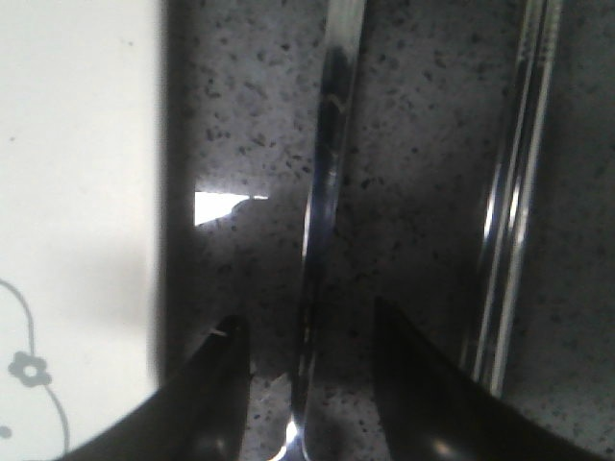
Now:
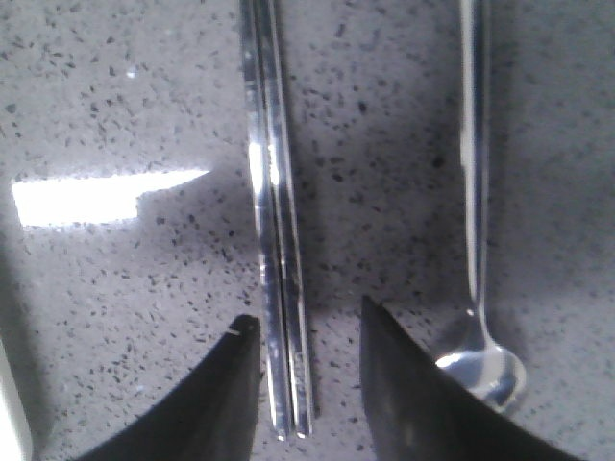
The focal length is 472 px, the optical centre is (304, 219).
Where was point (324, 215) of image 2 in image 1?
[531, 355]
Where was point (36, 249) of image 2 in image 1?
hidden
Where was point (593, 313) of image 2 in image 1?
out of view
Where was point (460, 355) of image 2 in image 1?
out of view
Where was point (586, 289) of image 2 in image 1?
out of view
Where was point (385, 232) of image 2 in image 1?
[593, 383]
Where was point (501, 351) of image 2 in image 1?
out of view
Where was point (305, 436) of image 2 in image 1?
out of view
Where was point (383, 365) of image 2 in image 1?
on the gripper
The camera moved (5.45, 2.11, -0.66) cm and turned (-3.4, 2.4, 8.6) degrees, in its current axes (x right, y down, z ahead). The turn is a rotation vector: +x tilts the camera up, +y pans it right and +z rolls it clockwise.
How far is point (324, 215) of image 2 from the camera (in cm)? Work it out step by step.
Match in image 1: (531, 355)
Lens distortion: small
Without the rotation = (531, 355) rotated by (3.4, -2.4, -8.6) degrees = (519, 290)
Shift in x = 519 − 324 = 195 px
Pixels from centre = 519 − 304 = 215 px
Depth = (focal length × move right − pixels from centre × move ahead) / shift = (472 × 5.45 − 215 × (-0.66)) / 195 = (2572.4 − (-141.9)) / 195 = 2714.3 / 195 = 13.9 cm
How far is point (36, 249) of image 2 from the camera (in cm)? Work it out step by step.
Match in image 1: hidden, so can't triangulate
Estimated depth ≈ 13.9 cm
